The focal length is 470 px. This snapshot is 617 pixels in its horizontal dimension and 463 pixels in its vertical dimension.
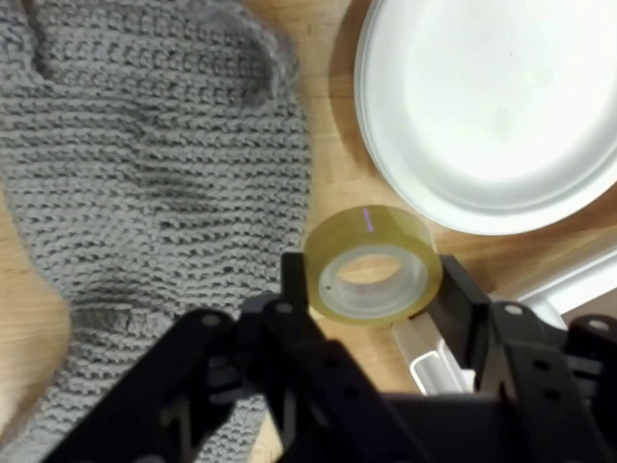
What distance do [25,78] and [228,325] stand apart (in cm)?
15.1

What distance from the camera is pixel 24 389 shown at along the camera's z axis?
0.843ft

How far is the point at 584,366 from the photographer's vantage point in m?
0.117

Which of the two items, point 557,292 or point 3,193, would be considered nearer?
point 3,193

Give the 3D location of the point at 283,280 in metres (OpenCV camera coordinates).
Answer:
(-0.008, 0.015, 0.143)

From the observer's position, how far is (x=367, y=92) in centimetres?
20.4

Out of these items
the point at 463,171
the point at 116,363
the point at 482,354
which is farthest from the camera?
the point at 463,171

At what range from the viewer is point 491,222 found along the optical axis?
23.9 cm

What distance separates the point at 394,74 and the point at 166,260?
0.134m

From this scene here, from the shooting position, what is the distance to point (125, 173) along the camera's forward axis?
0.664 ft

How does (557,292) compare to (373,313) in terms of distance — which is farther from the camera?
(557,292)

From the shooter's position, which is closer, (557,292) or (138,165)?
(138,165)

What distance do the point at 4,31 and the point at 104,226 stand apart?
0.284ft

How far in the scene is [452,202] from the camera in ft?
0.759

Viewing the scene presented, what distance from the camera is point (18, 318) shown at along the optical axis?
24.2 centimetres

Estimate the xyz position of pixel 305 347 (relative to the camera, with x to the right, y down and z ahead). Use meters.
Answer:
(-0.001, 0.025, 0.100)

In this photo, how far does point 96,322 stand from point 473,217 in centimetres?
18.9

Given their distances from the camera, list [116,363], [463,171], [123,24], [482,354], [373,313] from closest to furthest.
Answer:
[482,354], [373,313], [123,24], [116,363], [463,171]

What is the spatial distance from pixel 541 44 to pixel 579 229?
0.112 meters

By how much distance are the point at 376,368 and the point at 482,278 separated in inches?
3.27

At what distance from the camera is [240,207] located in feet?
0.751

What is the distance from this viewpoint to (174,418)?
0.087 m

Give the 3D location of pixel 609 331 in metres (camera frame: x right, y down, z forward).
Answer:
(0.072, 0.024, 0.117)
